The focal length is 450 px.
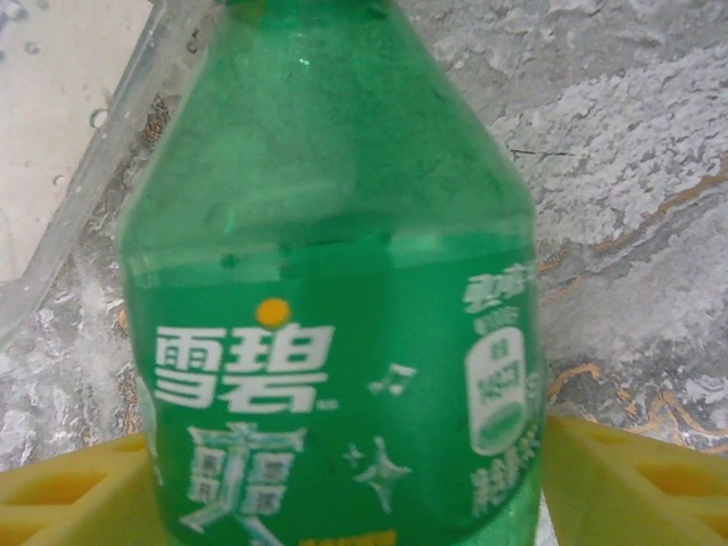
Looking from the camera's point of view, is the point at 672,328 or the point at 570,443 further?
the point at 672,328

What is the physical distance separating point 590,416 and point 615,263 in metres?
0.04

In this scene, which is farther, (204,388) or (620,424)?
(620,424)

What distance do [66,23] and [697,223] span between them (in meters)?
0.15

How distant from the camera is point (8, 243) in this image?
10.4 centimetres

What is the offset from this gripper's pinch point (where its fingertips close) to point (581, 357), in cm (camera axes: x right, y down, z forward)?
(5.1, -1.5, 1.2)

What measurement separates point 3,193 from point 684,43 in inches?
6.25

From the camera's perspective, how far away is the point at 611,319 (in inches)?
4.12

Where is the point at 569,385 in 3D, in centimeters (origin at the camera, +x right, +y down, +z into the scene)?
(4.9, 2.7, 10.6)

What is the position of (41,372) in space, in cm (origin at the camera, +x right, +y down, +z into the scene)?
(-7.9, 2.4, 10.7)

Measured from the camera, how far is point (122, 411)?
0.355 ft

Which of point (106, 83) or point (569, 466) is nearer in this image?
point (569, 466)

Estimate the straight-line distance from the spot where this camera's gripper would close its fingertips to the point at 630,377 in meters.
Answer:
0.07

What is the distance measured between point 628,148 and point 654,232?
20mm

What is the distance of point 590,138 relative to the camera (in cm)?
10.0

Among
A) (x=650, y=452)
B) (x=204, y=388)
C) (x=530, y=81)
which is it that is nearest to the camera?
(x=204, y=388)

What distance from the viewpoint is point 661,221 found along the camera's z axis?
0.10 meters

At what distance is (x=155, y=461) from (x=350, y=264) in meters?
0.04

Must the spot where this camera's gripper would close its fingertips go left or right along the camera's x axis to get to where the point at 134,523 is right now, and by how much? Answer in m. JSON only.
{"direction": "left", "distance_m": 0.035}

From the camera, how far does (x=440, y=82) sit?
0.319ft

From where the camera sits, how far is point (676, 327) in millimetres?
105

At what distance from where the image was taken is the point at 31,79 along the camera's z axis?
10.0 centimetres

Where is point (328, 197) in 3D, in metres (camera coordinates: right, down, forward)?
(-0.004, -0.009, 0.050)

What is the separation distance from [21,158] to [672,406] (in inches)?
6.51

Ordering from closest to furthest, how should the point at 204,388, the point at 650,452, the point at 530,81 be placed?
the point at 204,388 < the point at 650,452 < the point at 530,81

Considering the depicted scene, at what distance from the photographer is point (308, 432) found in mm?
51
